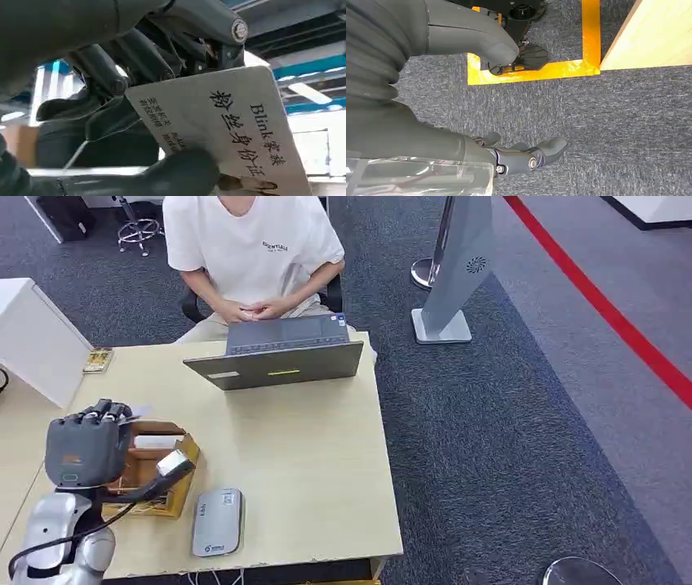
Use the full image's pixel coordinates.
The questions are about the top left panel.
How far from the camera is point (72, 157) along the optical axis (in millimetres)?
633

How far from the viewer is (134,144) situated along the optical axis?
0.64m

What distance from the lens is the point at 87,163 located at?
62.8cm

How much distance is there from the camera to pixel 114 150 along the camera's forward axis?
0.63 metres

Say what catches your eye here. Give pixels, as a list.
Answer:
- card (232, 145)

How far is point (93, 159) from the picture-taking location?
62.6 centimetres
